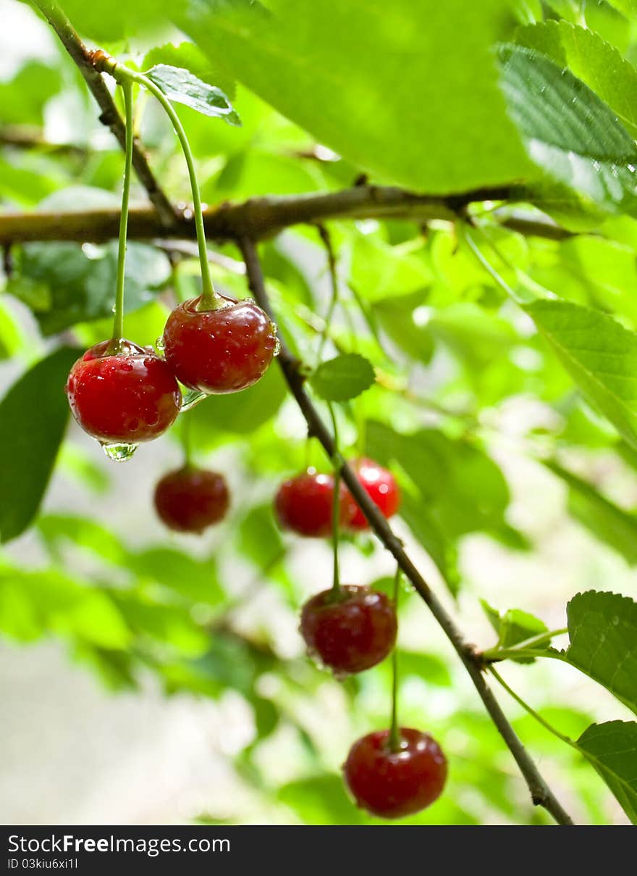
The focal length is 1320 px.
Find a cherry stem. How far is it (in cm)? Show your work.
Location: (124, 214)
Edges: (116, 351), (129, 80)
Apparent size = √((129 - 116)² + (351 - 80)²) = 271 px
Physical size ≈ 5.0 cm
Distance from the camera = focal length × physical size / apparent size = 1320 × 5.0 / 271 = 24.4 cm
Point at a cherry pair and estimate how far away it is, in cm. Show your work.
Location: (151, 380)
Edges: (72, 413), (272, 323)
Apparent size = √((272 - 72)² + (413 - 323)²) = 219 px
Physical size ≈ 3.9 cm
Distance from the camera = focal length × physical size / apparent size = 1320 × 3.9 / 219 = 23.5 cm
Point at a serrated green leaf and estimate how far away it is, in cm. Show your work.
Location: (84, 281)
Edges: (7, 290), (170, 271)
Apparent size = √((170 - 7)² + (290 - 271)²) = 164 px
Physical size ≈ 4.1 cm
Distance from the camera = focal length × physical size / apparent size = 1320 × 4.1 / 164 = 33.0 cm
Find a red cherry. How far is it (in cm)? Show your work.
Location: (122, 393)
Edges: (68, 380), (179, 408)
Apparent size = √((179 - 68)² + (408 - 380)²) = 114 px
Physical size ≈ 2.1 cm
Distance from the camera = focal length × physical size / apparent size = 1320 × 2.1 / 114 = 24.3 cm
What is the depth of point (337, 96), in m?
0.173
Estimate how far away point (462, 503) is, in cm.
43.2
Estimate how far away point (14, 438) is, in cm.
34.5
